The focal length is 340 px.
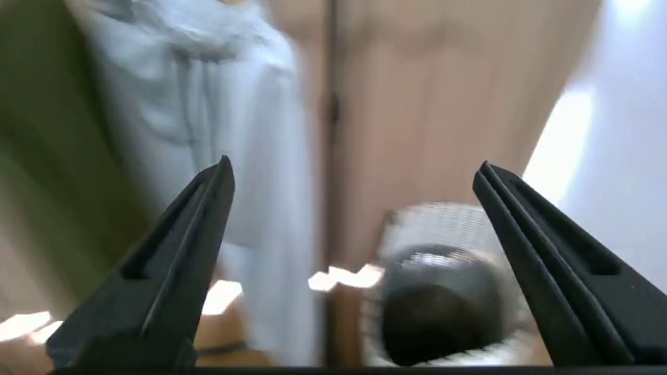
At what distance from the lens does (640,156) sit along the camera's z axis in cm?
78.3
